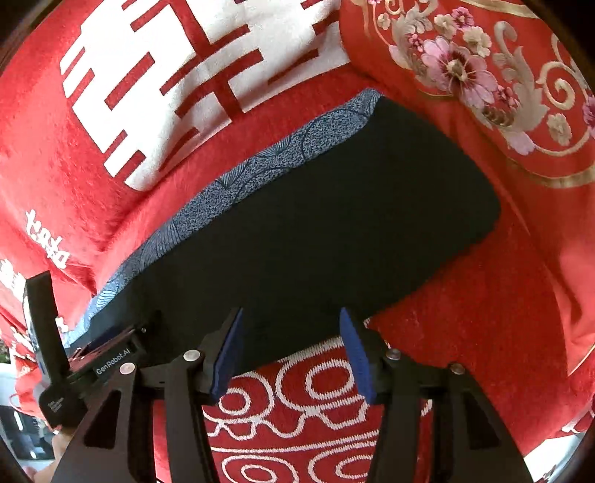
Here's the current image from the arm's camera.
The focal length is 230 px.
<question>How far do you reckon the surface at (158, 220) is from the surface at (459, 272)? No need to be exact.</question>
<answer>31 cm.</answer>
<question>Who's farther from the camera here, the surface at (183, 302) or the surface at (182, 146)?</question>
<answer>The surface at (182, 146).</answer>
<question>Find the distance between the surface at (459, 272) and the camera. No need to be exact.</question>
<answer>11 cm.</answer>
<question>how far behind the surface at (205, 370), depth-wise, is the surface at (158, 220)? No need to be exact.</question>
<answer>19 cm.</answer>
<question>I need to know: is the surface at (424, 196) over 18 cm from the camera? True or false?</question>
<answer>False.</answer>
